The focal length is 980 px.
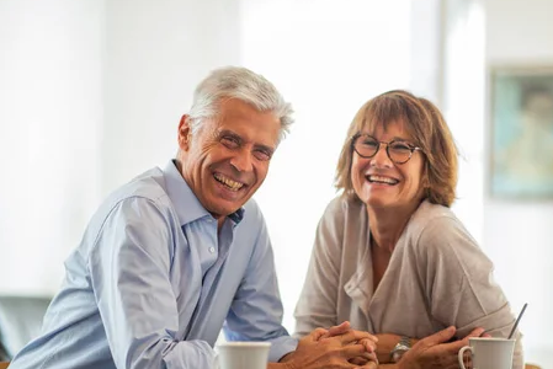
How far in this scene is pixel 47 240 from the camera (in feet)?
15.9

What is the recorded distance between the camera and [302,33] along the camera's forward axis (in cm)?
528

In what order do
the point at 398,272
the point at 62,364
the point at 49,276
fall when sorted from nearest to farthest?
the point at 62,364 → the point at 398,272 → the point at 49,276

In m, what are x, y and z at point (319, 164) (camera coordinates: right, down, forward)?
(0.23, -0.11, 5.19)

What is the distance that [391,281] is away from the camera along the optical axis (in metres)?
2.36

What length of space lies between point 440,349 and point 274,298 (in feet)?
1.36

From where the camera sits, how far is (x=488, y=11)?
5.20 metres

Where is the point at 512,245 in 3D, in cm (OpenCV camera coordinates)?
(123, 32, 510)

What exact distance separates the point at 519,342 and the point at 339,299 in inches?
18.2

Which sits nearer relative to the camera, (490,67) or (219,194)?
(219,194)

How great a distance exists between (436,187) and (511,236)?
274cm

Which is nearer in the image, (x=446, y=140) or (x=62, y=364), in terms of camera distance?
(x=62, y=364)

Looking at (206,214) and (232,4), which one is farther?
(232,4)

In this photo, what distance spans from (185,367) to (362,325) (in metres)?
0.77

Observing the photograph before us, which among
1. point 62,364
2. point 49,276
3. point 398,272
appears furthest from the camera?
point 49,276

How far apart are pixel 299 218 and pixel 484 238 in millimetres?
972

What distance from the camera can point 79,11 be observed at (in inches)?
209

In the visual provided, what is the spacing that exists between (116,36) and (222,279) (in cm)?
368

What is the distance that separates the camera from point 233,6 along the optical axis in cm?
546

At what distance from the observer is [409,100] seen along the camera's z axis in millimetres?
2504

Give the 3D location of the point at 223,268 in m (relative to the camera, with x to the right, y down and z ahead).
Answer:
(-0.12, 0.19, 2.16)

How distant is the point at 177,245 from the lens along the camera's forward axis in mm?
1993

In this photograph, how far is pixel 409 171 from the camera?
8.01 ft
